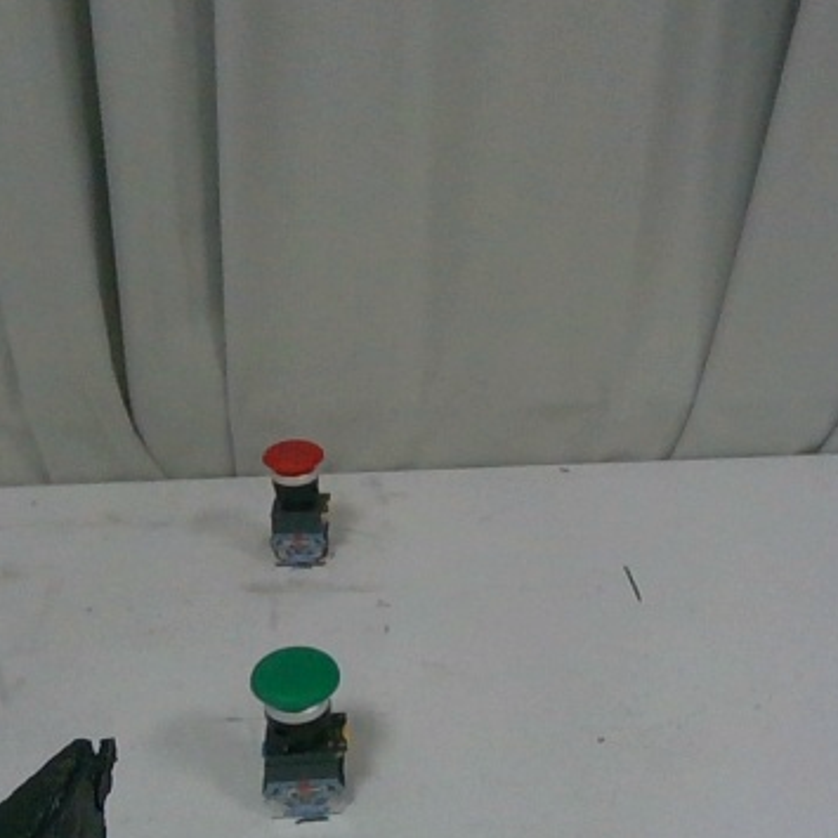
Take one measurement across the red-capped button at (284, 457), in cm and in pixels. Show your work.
True size: about 3.7 cm
Edges: (263, 457), (322, 457)
Size in the image = 322 - 263 = 59 px
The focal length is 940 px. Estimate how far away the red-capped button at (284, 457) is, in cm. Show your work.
Distance from the camera = focal length * true size / size in the image = 940 * 3.7 / 59 = 58.9 cm
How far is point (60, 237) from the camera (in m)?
0.589
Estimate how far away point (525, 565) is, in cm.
61.0
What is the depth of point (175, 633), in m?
0.560
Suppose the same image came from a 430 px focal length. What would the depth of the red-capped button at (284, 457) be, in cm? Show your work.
Distance from the camera = focal length * true size / size in the image = 430 * 3.7 / 59 = 27.0 cm
